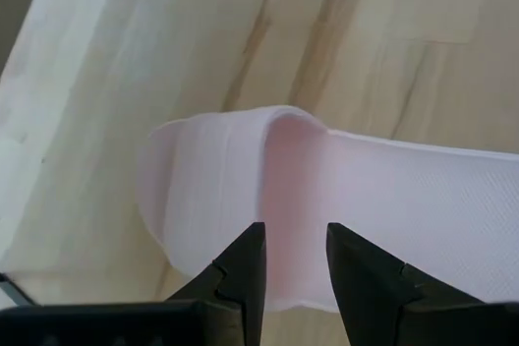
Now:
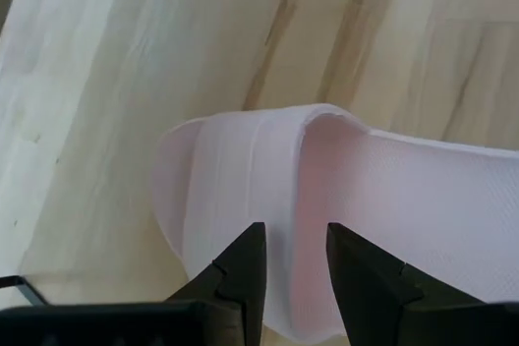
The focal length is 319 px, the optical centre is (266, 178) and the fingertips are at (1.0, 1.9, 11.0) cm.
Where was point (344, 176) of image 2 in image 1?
[308, 170]
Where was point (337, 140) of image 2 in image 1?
[300, 138]
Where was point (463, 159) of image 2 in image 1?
[407, 155]
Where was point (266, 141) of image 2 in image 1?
[237, 139]
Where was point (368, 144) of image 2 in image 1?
[326, 142]
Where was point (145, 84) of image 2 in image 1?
[131, 88]
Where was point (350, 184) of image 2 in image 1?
[313, 177]
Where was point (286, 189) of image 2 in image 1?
[252, 183]
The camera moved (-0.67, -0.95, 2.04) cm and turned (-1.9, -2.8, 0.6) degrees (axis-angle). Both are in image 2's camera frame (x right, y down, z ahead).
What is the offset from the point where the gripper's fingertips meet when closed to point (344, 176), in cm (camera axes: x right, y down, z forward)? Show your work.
Match in image 1: (308, 170)
Lens distortion: small
Without the rotation = (308, 170) rotated by (1.9, 2.8, -0.6) degrees = (324, 159)
Shift in x = 324 - 344 = -20 px
Pixels from centre = 324 - 266 = 58 px
Depth = (focal length * move right - pixels from centre * move ahead) / shift = (319 * (-0.67) - 58 * 2.04) / (-20) = (-213.73 - 118.32) / (-20) = -332.05 / (-20) = 16.6 cm
Right of the camera = (x - centre x) * depth / focal length = (344 - 266) * 16.6 / 319 = 4.1 cm
Down from the camera = (y - centre y) * depth / focal length = (176 - 178) * 16.6 / 319 = -0.1 cm
Offset = (right, down, depth) - fingertips = (4.1, -0.1, 16.6) - (1.0, 1.9, 11.0) = (3.1, -2.0, 5.6) cm
If I closed now, would that point be between the fingertips? no
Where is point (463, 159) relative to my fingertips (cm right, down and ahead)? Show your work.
Match in image 1: (407, 155)
Lens distortion: small
Without the rotation = (407, 155) rotated by (1.9, 2.8, -0.6) degrees = (426, 142)
Shift in x = 426 - 463 = -37 px
Pixels from centre = 426 - 266 = 160 px
Depth = (focal length * move right - pixels from centre * move ahead) / shift = (319 * (-0.67) - 160 * 2.04) / (-37) = (-213.73 - 326.4) / (-37) = -540.13 / (-37) = 14.6 cm
Right of the camera = (x - centre x) * depth / focal length = (463 - 266) * 14.6 / 319 = 9.0 cm
Down from the camera = (y - centre y) * depth / focal length = (159 - 178) * 14.6 / 319 = -0.9 cm
Offset = (right, down, depth) - fingertips = (9.0, -0.9, 14.6) - (1.0, 1.9, 11.0) = (8.0, -2.8, 3.6) cm
If I closed now, would that point be between the fingertips? no
